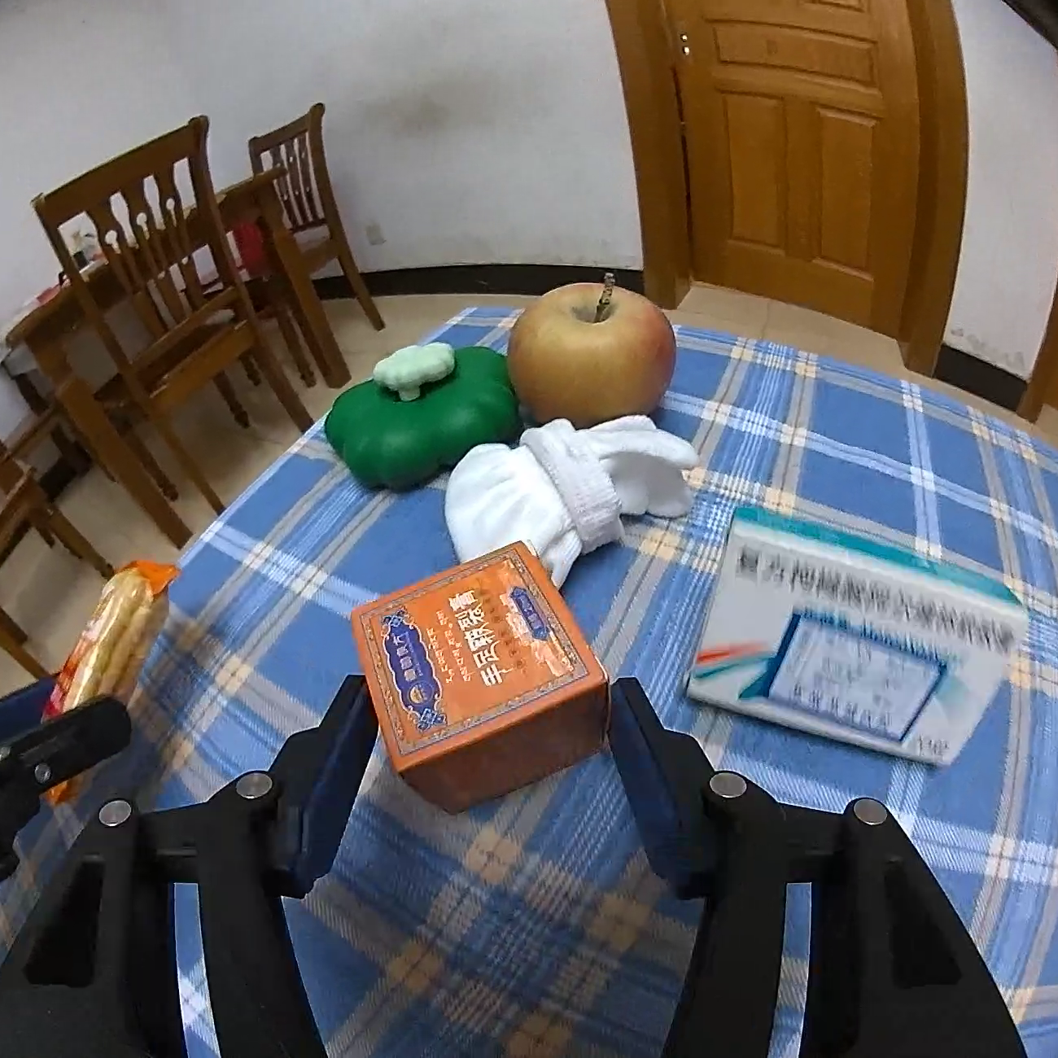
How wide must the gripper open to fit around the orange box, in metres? 0.046
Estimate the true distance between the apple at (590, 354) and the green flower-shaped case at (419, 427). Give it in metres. 0.076
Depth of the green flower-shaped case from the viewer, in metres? 0.202
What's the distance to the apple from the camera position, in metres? 0.171
